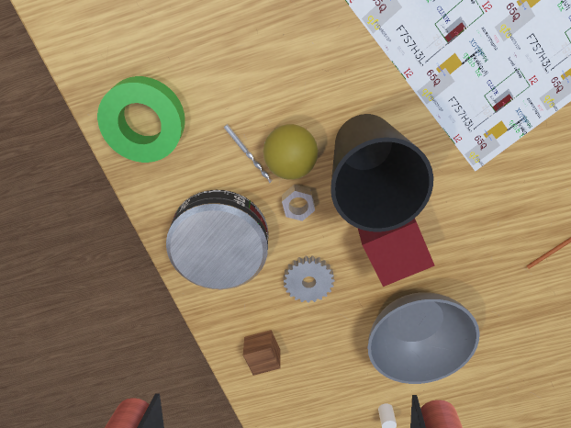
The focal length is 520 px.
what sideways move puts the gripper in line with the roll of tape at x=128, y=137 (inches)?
5.7 in to the left to line up with the roll of tape.
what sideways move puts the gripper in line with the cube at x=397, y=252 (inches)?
2.7 in to the right to line up with the cube at x=397, y=252.
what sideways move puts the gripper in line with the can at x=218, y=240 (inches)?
3.2 in to the left to line up with the can at x=218, y=240.
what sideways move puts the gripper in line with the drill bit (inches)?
2.2 in to the left to line up with the drill bit.
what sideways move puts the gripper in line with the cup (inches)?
2.0 in to the right to line up with the cup.
